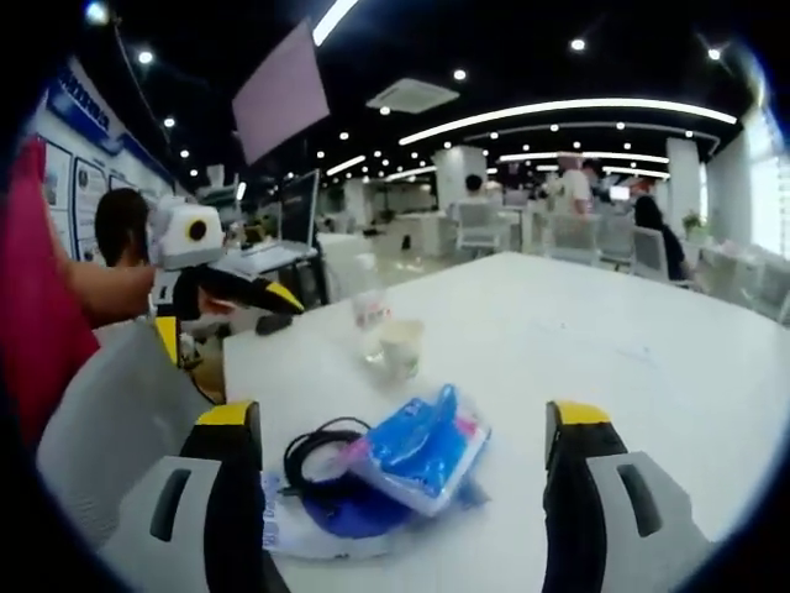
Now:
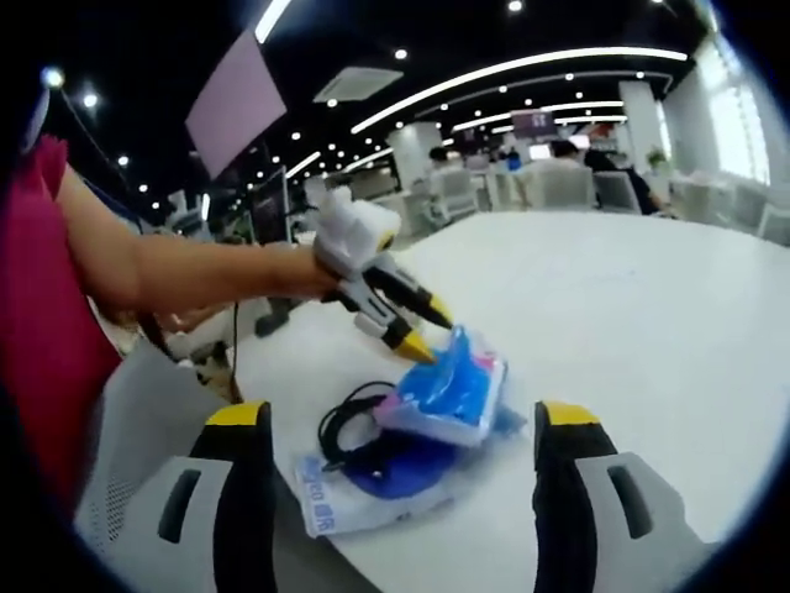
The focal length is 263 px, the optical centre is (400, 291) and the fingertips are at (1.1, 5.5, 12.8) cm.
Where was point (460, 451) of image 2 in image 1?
[413, 513]
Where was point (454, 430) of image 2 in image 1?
[411, 496]
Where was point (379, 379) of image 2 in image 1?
[358, 417]
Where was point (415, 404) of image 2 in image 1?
[377, 463]
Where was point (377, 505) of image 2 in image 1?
[321, 538]
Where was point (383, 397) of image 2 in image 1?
[356, 435]
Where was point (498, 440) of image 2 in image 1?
[456, 511]
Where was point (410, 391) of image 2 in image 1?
[381, 441]
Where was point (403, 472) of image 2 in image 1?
[353, 515]
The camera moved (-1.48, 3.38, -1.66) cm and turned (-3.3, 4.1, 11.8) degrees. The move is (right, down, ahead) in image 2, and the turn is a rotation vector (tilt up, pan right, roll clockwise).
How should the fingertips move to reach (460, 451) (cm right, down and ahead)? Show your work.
Same point in image 1: (413, 513)
Lens distortion: too large to triangulate
Depth by eye ≈ 20.0 cm
Right of the camera ≈ 5.4 cm
Down from the camera ≈ 14.4 cm
From the fingertips = (right, down, depth) - fingertips = (5.4, 14.4, 20.0) - (1.1, 5.5, 12.8) = (4.3, 8.9, 7.2) cm
If I closed now, would that point be between the fingertips? no
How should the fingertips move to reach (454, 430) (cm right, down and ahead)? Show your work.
Same point in image 1: (411, 496)
Lens distortion: too large to triangulate
Depth by eye ≈ 18.1 cm
Right of the camera ≈ 4.2 cm
Down from the camera ≈ 10.8 cm
From the fingertips = (right, down, depth) - fingertips = (4.2, 10.8, 18.1) - (1.1, 5.5, 12.8) = (3.1, 5.3, 5.3) cm
If I closed now, would that point be between the fingertips? no
